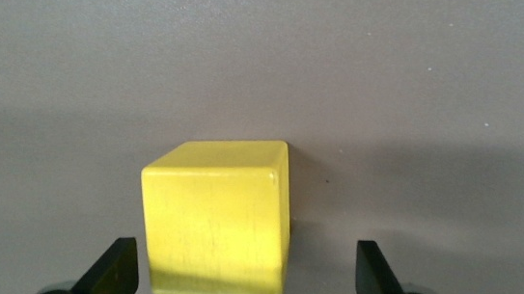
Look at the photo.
(1) teleop check: sideways distance from claw to the small bright yellow cube?
Solution: Left 1.1 centimetres
(2) In the hand cam, gripper up or down to aim squarely at the small bright yellow cube?
Solution: Up
